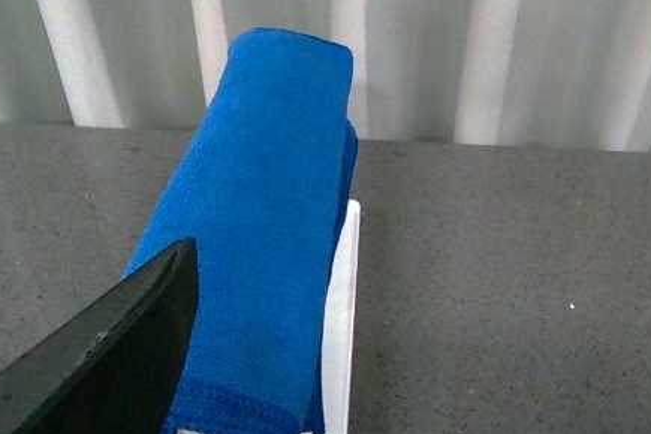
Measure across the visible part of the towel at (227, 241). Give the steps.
Actual size ≈ 9.8 cm
Edges: (144, 232), (333, 254)
Size in pixels = √((333 − 144)² + (254 − 232)²) = 190 px
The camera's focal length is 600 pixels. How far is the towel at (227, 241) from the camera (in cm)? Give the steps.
Distance from the camera = focal length × actual size ÷ size in pixels = 600 × 9.8 ÷ 190 = 30.9 cm
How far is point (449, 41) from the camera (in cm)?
64.3
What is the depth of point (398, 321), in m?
0.46
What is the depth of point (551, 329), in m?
0.46
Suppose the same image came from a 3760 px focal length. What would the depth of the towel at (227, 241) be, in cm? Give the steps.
Distance from the camera = focal length × actual size ÷ size in pixels = 3760 × 9.8 ÷ 190 = 193.9 cm
